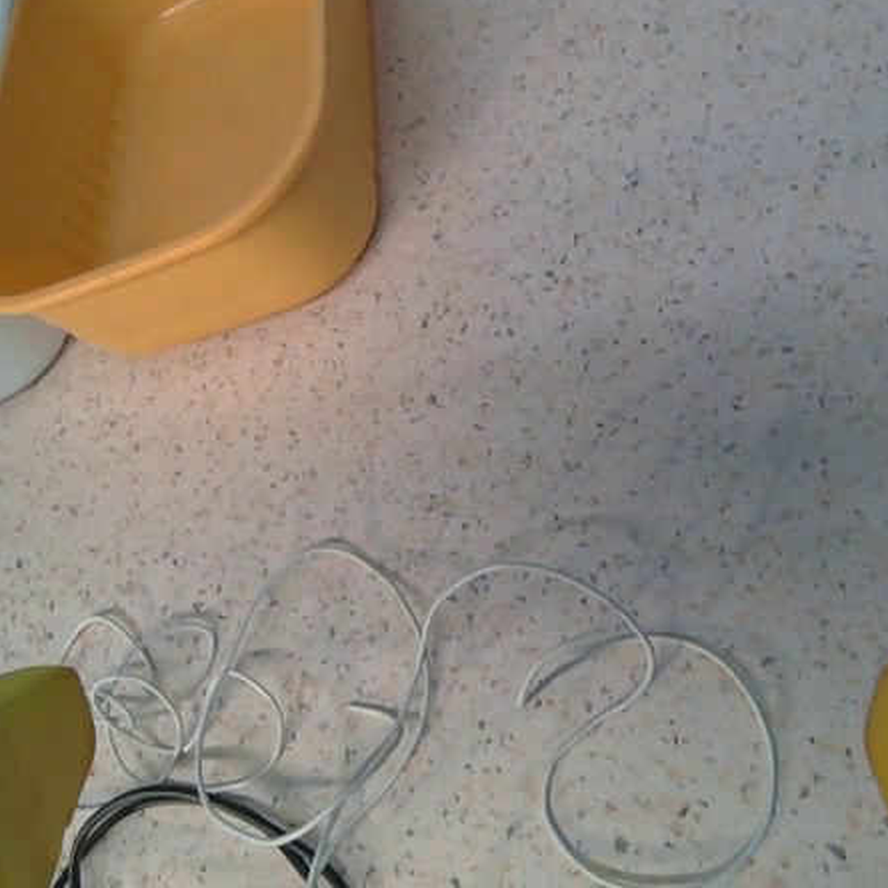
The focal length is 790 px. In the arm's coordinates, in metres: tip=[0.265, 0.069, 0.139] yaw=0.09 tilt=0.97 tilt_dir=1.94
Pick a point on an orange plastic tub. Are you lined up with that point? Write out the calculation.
Orange plastic tub: at (175, 189)
Where the gripper would land if lowered vertically: (665, 753)
Error right in the image ≈ -0.196 m
Error up in the image ≈ 0.247 m
Image right, in the arm's axes = (cos(yaw), sin(yaw)) = (cos(0.09), sin(0.09)) = (0.996, 0.090)
Image up, in the arm's axes = (-sin(yaw), cos(yaw)) = (-0.090, 0.996)
Move = error right · image right + error up · image up = -0.196 · (0.996, 0.090) + 0.247 · (-0.090, 0.996) = (-0.217, 0.228) m
Goal = tip + move = (0.265, 0.069) + (-0.217, 0.228) = (0.048, 0.297) m
Length of the move = √((-0.217)² + 0.228²) = 0.315 m
Lined up (within 0.02 m)? 0.315 ≥ 0.02, so no
